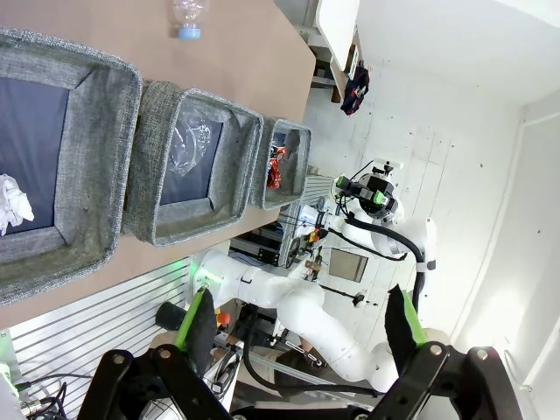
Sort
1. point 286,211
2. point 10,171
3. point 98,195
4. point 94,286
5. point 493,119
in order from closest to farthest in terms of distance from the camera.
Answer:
1. point 10,171
2. point 98,195
3. point 94,286
4. point 286,211
5. point 493,119

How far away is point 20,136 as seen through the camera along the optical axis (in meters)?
0.238

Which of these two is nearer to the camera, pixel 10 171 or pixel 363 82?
pixel 10 171

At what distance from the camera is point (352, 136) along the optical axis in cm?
395.0

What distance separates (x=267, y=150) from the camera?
702 mm

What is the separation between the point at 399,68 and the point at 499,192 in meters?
2.072

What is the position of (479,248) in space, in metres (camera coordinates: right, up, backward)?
(2.509, -0.437, -3.498)

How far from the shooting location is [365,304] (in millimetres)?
3884

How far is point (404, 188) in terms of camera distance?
148.96 inches

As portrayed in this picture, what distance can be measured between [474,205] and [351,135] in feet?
6.040

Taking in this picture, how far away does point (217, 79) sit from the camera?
55.1 centimetres

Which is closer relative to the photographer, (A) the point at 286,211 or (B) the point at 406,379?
(B) the point at 406,379

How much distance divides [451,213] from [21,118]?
4131 mm

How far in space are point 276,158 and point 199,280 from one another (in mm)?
450

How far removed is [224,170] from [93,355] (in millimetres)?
528

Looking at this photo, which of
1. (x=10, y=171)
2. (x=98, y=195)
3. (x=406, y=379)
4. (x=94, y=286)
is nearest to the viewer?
(x=406, y=379)

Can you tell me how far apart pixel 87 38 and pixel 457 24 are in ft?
9.450

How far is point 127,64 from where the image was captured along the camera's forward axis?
0.862 feet

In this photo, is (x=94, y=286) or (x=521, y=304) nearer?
(x=94, y=286)

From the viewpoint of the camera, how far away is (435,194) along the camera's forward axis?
3.666 m

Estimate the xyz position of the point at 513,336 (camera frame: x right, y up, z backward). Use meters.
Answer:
(2.177, -1.149, -2.268)

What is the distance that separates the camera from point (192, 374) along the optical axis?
0.097 m

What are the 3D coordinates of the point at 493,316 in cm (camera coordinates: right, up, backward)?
(229.7, -110.3, -278.4)
